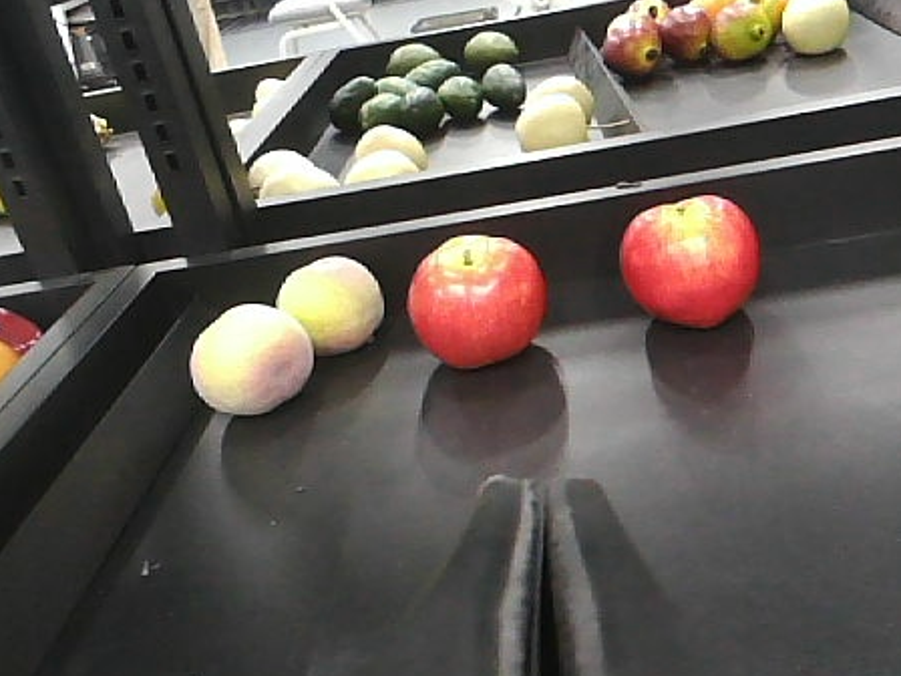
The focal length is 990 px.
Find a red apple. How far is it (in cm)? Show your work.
Pixel: (477, 292)
Edges: (409, 301), (546, 301)
Span in pixels = 546 − 409 = 137 px
True span ≈ 9.6 cm
Depth = focal length × true span ÷ span in pixels = 990 × 9.6 ÷ 137 = 69.4 cm
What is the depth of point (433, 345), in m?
0.699
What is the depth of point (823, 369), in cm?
63.6
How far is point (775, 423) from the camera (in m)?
0.592
